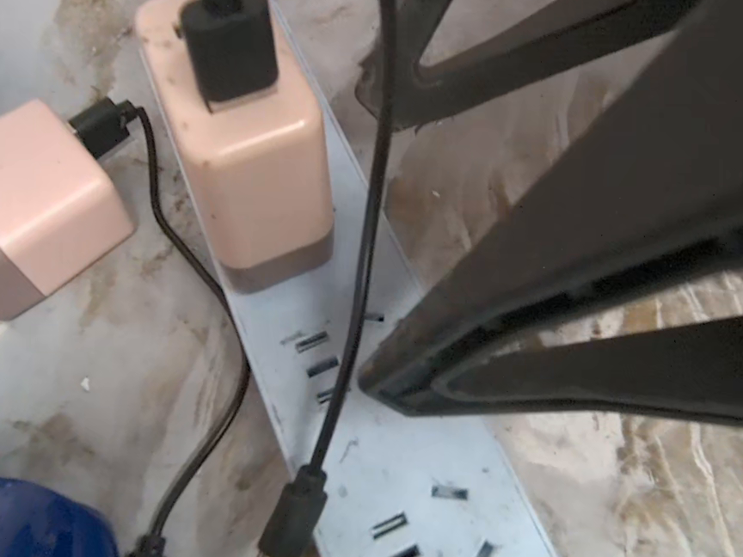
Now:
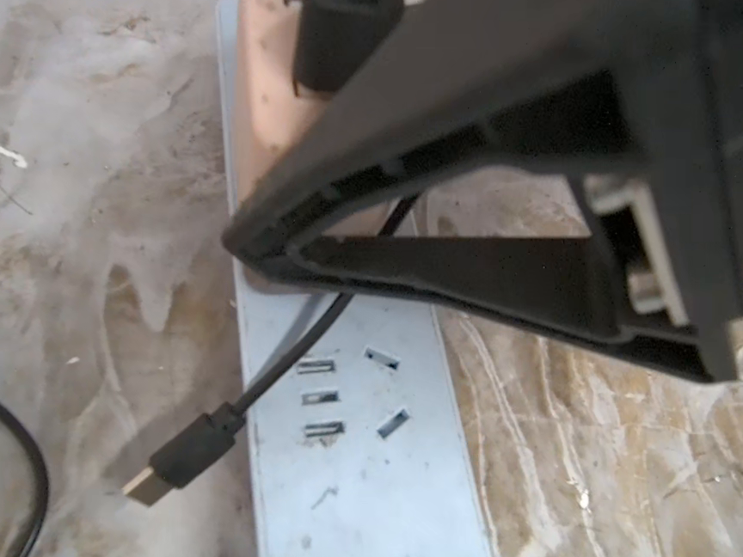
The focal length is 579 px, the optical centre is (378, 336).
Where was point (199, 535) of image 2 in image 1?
hidden
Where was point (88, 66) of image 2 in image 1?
[308, 12]
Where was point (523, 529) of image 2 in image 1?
hidden
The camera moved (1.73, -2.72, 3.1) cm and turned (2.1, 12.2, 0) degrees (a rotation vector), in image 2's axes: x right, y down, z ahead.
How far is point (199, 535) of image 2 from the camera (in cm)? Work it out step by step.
Match in image 1: hidden, so can't triangulate
Estimated depth: about 12.7 cm
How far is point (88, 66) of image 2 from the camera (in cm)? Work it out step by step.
Match in image 1: (308, 12)
Lens distortion: small, but non-square pixels can throw off triangulation
Estimated depth: about 17.4 cm
